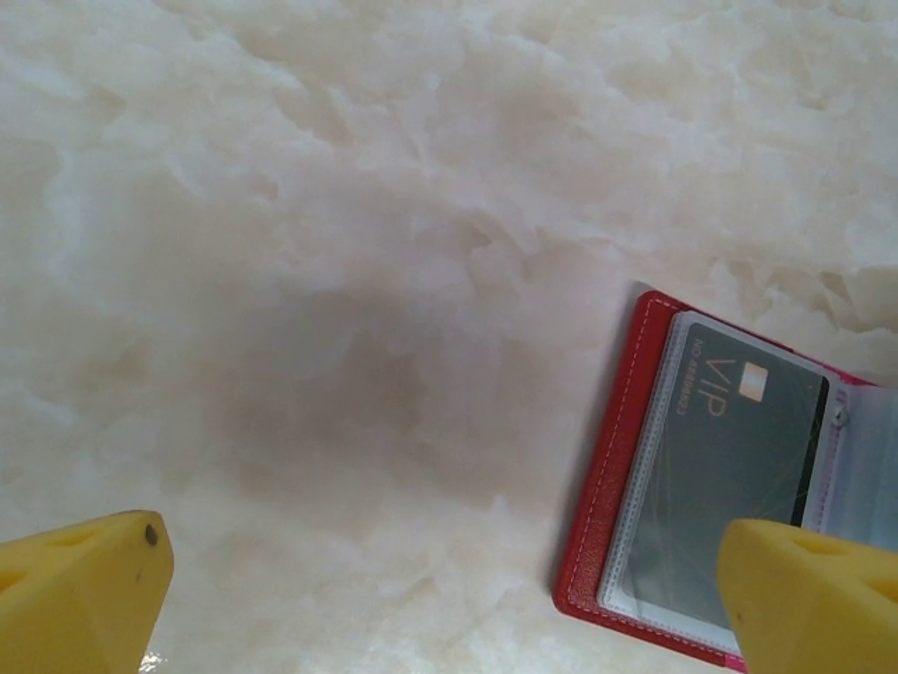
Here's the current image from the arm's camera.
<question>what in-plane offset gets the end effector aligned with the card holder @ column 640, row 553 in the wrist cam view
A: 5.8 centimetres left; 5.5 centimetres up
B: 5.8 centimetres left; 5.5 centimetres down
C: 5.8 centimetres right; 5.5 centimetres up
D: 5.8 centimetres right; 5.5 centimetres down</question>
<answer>D</answer>
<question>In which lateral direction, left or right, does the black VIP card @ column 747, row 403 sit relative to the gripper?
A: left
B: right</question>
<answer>B</answer>
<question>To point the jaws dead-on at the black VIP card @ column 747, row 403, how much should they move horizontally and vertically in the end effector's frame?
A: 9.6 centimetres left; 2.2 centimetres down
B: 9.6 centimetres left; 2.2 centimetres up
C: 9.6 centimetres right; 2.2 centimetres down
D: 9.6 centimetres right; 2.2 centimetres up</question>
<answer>C</answer>
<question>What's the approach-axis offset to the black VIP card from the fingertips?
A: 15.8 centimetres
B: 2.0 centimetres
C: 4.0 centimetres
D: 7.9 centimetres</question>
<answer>D</answer>
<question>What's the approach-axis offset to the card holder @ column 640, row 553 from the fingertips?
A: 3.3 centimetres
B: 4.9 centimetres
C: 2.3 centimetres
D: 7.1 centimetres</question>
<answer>B</answer>
